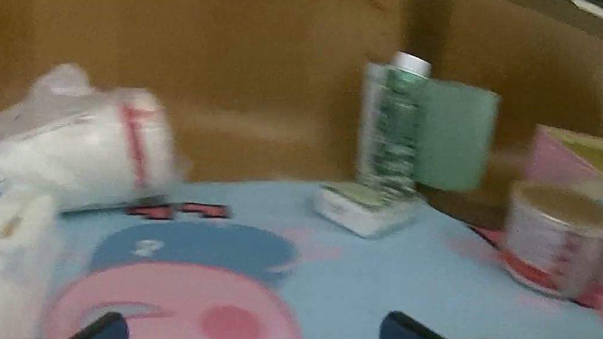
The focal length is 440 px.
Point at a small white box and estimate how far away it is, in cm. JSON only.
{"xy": [367, 205], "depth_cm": 30.5}
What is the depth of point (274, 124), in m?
0.42
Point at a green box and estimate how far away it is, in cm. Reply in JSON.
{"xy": [425, 129], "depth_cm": 37.3}
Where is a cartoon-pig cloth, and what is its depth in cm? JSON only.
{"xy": [191, 318], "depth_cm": 21.0}
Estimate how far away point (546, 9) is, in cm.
38.5
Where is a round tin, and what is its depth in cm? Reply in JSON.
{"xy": [555, 240], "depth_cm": 22.4}
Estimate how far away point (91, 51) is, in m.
0.36
